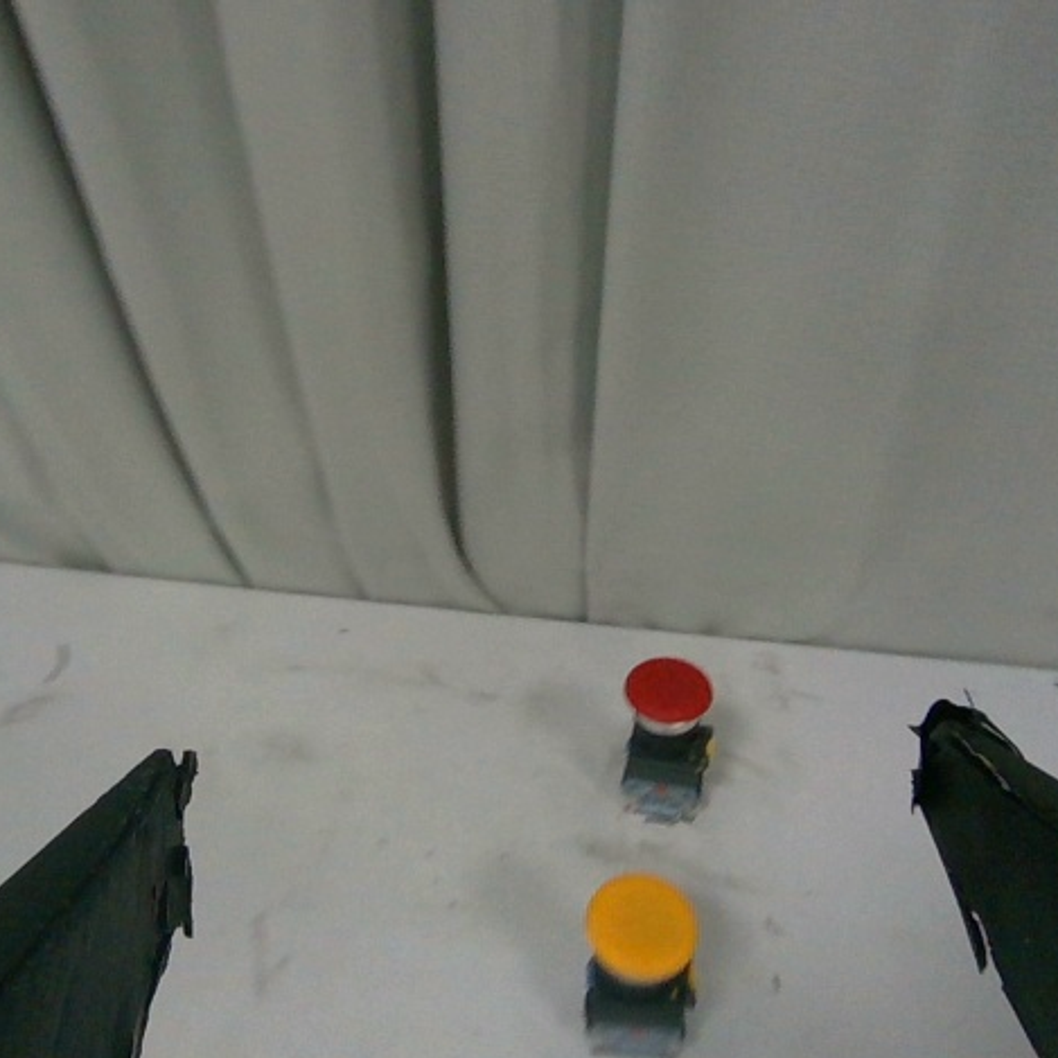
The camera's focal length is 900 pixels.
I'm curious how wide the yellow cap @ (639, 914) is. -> Edge to edge, the yellow cap @ (639, 914) spans 4 centimetres.
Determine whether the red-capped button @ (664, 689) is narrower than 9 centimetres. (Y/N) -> Y
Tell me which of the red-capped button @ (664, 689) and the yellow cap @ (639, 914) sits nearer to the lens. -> Between the red-capped button @ (664, 689) and the yellow cap @ (639, 914), the one that comes first in depth is the yellow cap.
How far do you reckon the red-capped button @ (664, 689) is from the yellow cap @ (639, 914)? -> The red-capped button @ (664, 689) and the yellow cap @ (639, 914) sit about 11 centimetres from each other.
